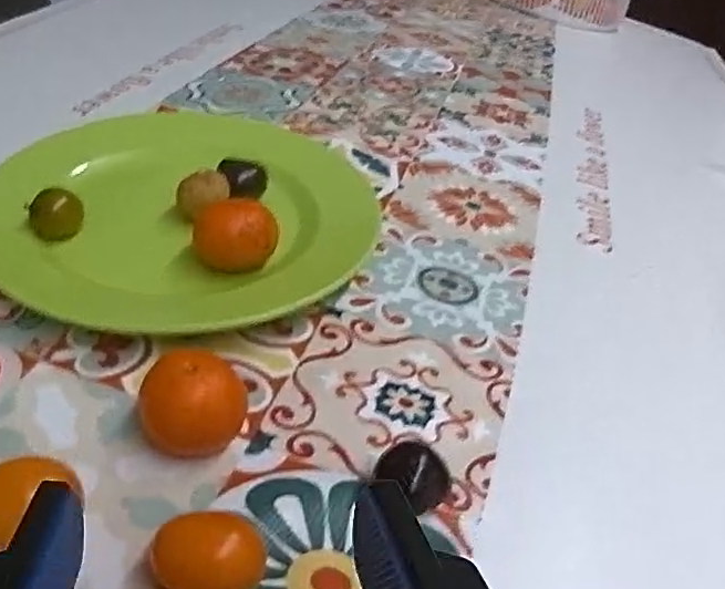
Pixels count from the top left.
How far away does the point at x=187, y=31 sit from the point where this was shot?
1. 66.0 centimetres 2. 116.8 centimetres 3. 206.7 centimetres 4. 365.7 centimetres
1
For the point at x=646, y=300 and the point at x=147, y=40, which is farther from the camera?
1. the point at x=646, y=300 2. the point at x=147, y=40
2
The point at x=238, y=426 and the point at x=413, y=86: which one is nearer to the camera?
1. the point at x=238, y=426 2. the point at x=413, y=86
1
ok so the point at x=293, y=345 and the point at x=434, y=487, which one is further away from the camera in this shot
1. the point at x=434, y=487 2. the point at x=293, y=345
2
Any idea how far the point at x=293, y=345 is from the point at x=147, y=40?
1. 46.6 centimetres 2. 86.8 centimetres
1
